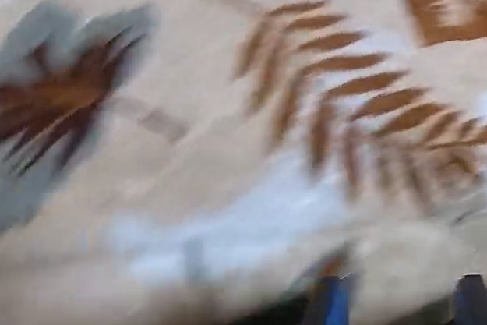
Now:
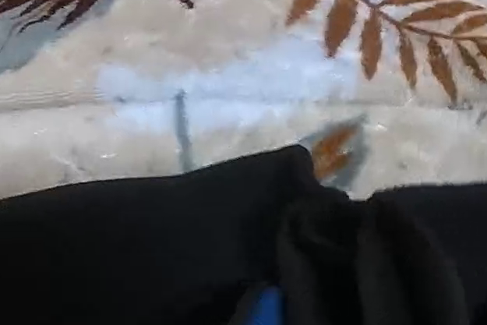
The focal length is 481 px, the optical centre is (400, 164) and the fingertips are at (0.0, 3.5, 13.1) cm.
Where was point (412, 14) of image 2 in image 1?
[384, 126]
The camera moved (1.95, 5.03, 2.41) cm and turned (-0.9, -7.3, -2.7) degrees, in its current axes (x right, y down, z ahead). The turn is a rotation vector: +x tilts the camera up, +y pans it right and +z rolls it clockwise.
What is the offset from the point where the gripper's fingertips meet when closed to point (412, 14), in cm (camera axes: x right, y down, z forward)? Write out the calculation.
Match in image 1: (384, 126)
Lens distortion: small
With the camera's turn undone = (384, 126) rotated by (0.9, 7.3, 2.7) degrees = (447, 119)
Parallax in y = 119 − 14 = 105 px
Pixels from centre = 119 − 164 = -45 px
Depth = (focal length × move down − pixels from centre × move ahead) ÷ parallax = (481 × 5.03 − (-45) × 2.41) ÷ 105 = (2419.43 − (-108.45)) ÷ 105 = 2527.88 ÷ 105 = 24.1 cm
Right of the camera ≈ 0.6 cm
Down from the camera ≈ -7.8 cm
From the fingertips = (right, down, depth) − fingertips = (0.6, -7.8, 24.1) − (0.0, 3.5, 13.1) = (0.6, -11.3, 11.0) cm
Between the fingers? no
